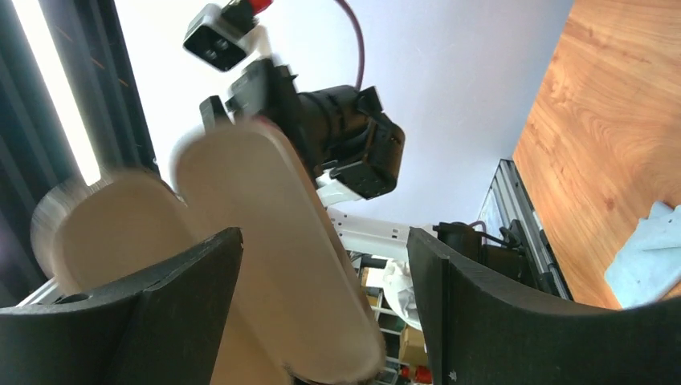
Question: How far forward is the light blue cloth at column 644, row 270, measured from the fingertips along where the gripper points (cm)?
Answer: 6.3

Question: Relative to my gripper, is the light blue cloth on the left or the right?
Answer: right

